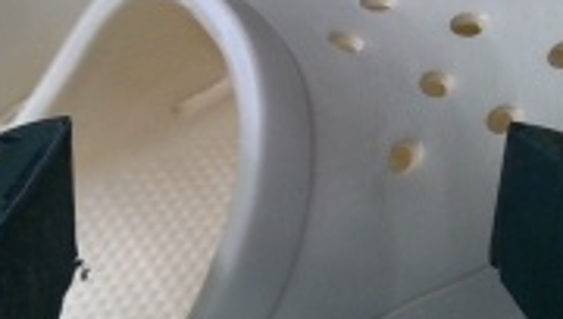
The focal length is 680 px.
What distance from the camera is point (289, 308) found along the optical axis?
0.123 metres

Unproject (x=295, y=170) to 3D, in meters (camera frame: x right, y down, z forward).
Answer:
(0.002, 0.002, 0.117)

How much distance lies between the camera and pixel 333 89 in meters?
0.131

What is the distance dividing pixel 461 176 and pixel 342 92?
0.099ft

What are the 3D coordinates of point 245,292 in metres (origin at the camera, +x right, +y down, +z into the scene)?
(-0.006, 0.022, 0.115)

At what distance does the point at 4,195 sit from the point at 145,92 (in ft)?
0.329

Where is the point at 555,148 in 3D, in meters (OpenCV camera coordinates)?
(0.035, -0.002, 0.092)

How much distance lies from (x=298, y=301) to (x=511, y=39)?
0.259 ft

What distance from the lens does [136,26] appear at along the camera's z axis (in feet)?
0.491

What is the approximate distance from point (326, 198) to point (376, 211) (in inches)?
0.49

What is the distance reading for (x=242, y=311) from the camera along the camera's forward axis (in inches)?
4.57

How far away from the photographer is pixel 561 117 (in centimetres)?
15.1

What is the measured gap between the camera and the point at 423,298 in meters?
0.139

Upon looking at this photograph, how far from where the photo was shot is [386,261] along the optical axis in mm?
132

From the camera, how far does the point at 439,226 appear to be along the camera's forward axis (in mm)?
138

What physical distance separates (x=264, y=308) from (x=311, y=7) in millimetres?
65

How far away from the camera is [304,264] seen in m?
0.122
